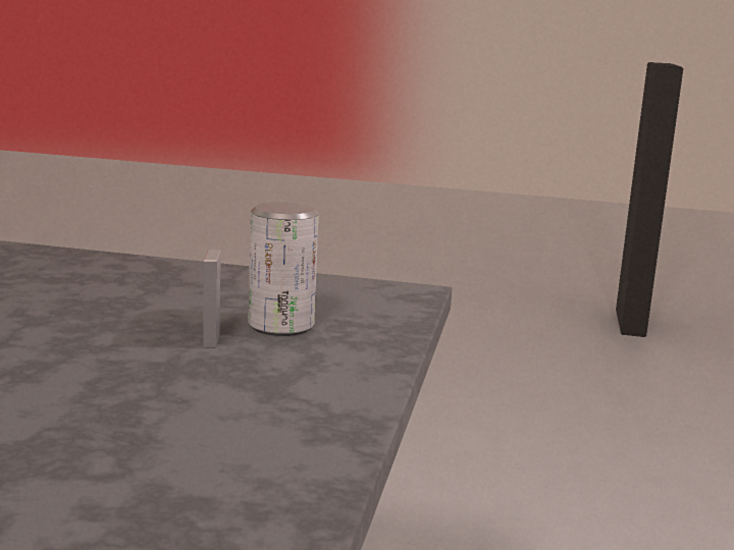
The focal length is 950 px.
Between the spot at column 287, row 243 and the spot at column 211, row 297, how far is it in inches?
3.5 inches
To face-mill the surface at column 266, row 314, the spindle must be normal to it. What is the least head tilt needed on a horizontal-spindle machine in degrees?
0 degrees
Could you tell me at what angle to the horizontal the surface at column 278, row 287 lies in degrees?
90 degrees
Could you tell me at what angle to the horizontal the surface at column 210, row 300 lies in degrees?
90 degrees
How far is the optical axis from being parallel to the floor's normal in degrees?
75 degrees
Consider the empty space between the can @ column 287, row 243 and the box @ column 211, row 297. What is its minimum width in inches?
1.3 inches
